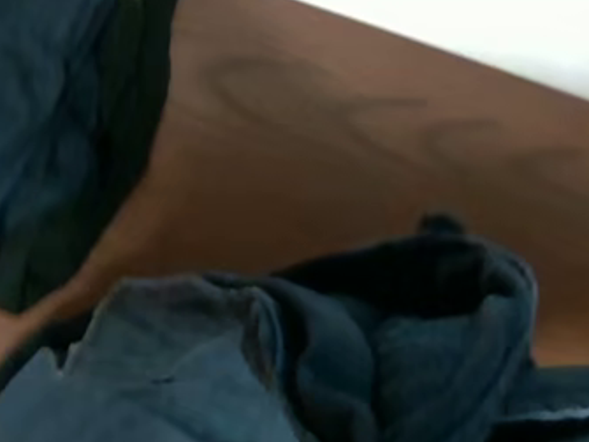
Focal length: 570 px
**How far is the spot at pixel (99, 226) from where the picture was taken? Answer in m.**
I'd estimate 0.406 metres.

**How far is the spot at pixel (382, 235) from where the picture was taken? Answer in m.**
I'd estimate 0.482 metres.

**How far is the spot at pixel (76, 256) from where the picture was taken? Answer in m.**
I'd estimate 0.396 metres.

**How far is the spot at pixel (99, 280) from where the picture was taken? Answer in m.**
I'd estimate 0.409 metres.

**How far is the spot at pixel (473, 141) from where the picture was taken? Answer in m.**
I'd estimate 0.541 metres.

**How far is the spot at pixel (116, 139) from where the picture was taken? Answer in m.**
I'd estimate 0.414 metres.

